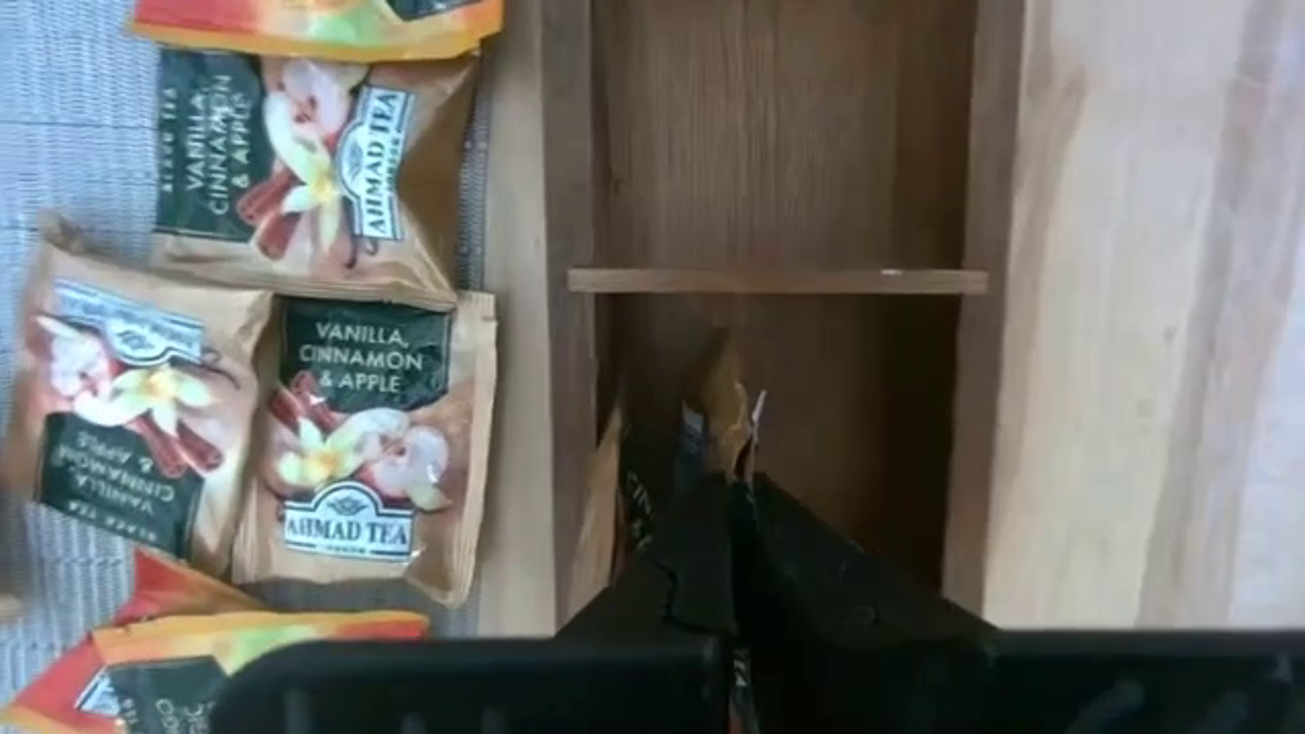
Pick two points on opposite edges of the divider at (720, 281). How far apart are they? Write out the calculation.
Real size ≈ 9.8 cm
Edges: (567, 281), (987, 281)
Apparent size = 987 - 567 = 420 px
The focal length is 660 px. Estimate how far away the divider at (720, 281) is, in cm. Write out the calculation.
Distance = focal length × real size / apparent size = 660 × 9.8 / 420 = 15.4 cm
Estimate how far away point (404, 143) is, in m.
0.144
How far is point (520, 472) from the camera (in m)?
0.162
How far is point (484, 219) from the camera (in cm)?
15.3
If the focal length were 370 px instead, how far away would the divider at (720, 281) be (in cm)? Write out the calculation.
Distance = focal length × real size / apparent size = 370 × 9.8 / 420 = 8.6 cm
